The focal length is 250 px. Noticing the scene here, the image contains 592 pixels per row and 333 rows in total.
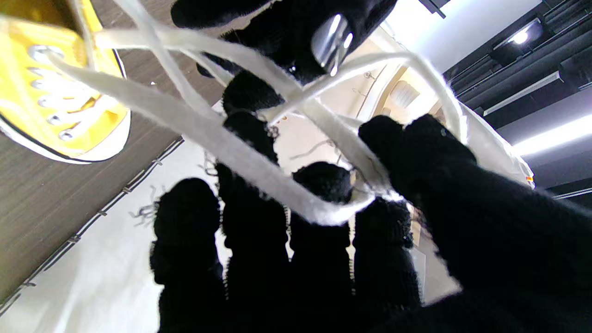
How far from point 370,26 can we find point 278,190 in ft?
0.249

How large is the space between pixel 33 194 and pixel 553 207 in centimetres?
37.7

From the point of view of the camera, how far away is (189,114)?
77 millimetres

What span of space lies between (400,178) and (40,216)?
0.388 m

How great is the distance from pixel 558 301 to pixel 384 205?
58 mm

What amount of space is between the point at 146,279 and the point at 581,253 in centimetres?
45.6

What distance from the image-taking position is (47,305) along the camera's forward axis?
326mm

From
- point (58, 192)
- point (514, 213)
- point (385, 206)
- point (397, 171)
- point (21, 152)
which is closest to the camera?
point (514, 213)

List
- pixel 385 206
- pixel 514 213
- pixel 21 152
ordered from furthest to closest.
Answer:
pixel 21 152 > pixel 385 206 > pixel 514 213

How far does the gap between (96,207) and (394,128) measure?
46.4 centimetres

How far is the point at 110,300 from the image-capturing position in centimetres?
35.1

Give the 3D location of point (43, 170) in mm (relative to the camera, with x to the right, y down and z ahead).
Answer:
(-245, 0, 243)

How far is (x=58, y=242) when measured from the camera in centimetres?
35.6

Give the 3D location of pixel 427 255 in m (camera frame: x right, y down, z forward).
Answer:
(0.321, 0.204, 0.605)

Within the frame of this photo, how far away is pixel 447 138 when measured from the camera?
7.3cm

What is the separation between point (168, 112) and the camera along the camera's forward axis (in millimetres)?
80

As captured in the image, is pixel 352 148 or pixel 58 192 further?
pixel 58 192

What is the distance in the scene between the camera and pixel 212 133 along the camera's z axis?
7.6cm

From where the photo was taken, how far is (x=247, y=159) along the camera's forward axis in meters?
0.077

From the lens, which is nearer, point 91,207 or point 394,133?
point 394,133

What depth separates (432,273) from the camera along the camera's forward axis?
588 millimetres

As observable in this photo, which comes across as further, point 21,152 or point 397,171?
point 21,152

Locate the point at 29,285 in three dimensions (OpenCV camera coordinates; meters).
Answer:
(-0.357, 0.155, 0.333)
